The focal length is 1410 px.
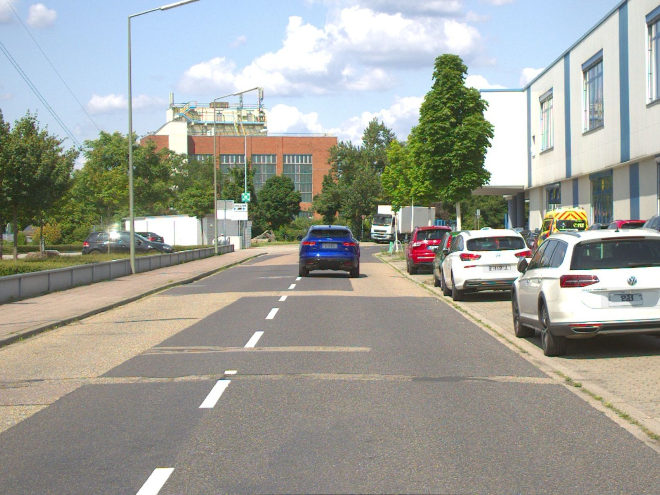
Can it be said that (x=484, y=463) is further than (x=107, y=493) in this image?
Yes

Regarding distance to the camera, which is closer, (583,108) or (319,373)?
(319,373)

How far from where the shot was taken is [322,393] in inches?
504

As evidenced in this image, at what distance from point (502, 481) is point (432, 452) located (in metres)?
1.07

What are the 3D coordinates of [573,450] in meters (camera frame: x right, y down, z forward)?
(1.70, 1.40, 9.83)

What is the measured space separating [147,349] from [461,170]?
2275 centimetres

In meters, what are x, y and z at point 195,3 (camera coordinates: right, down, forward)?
(-4.37, -7.89, 45.93)

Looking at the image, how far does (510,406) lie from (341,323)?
32.8ft

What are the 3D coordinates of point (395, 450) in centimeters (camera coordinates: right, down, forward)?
(45, 138, 967)

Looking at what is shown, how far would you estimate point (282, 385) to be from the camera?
43.8 ft

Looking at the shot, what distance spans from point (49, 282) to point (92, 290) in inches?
60.7

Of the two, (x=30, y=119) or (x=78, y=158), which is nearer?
(x=30, y=119)

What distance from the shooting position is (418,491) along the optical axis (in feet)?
26.6

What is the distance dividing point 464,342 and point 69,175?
2186cm

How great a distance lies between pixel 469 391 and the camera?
43.4ft

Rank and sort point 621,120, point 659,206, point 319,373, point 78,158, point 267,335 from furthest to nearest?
point 621,120 → point 659,206 → point 78,158 → point 267,335 → point 319,373

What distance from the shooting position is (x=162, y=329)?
21.4 meters

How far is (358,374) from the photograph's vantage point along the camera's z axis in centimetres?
1455

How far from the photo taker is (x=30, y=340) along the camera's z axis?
2058 centimetres

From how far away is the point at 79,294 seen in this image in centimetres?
3193

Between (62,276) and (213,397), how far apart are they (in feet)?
72.1

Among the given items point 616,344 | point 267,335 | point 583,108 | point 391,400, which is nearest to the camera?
point 391,400

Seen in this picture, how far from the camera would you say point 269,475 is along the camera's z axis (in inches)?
340
